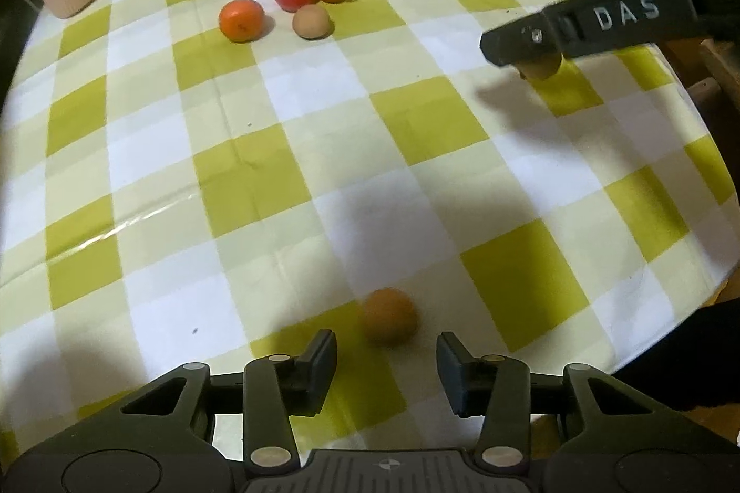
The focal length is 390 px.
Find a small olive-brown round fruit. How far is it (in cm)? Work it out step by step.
Pixel: (388, 311)
Opposite edges: (383, 288), (395, 345)
Apparent size = √((395 − 383)² + (345 − 288)²) = 58 px
Actual size ≈ 2.7 cm
Distance = focal length × actual size ÷ apparent size = 390 × 2.7 ÷ 58 = 18.2 cm
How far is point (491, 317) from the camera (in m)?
0.19
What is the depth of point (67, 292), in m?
0.17
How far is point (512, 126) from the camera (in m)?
0.23
